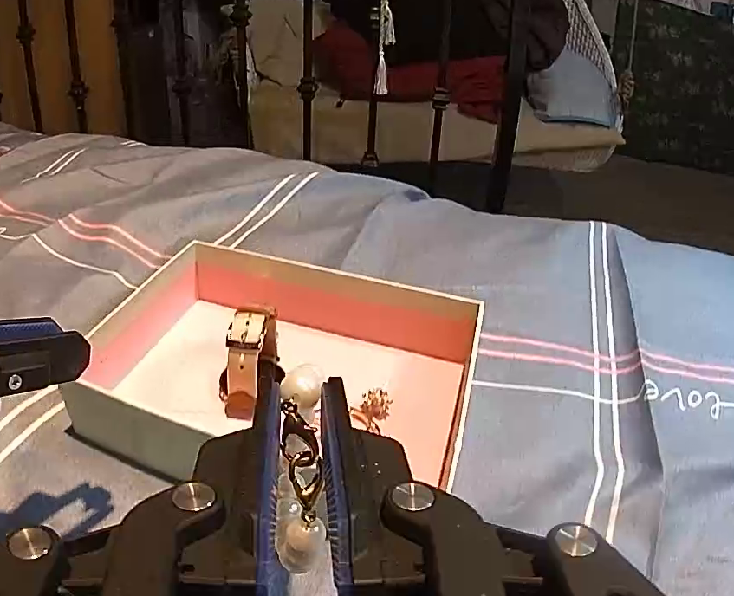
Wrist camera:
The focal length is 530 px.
Query: Point [413, 574] or point [26, 438]: which one is nearer the camera?
Result: point [413, 574]
Query: How far is point [448, 240] from where the picture was taken?
Result: 17.9in
Query: Could you estimate how far point [659, 150] is from the camera?
Result: 82.7in
Query: Compared with point [185, 430], is point [506, 29] closer to the camera? Reply YES or NO.
Result: NO
Query: Tell me the distance between point [506, 29] and point [26, 438].
Result: 60.2in
Query: Depth to point [509, 114], please.
Result: 33.1in
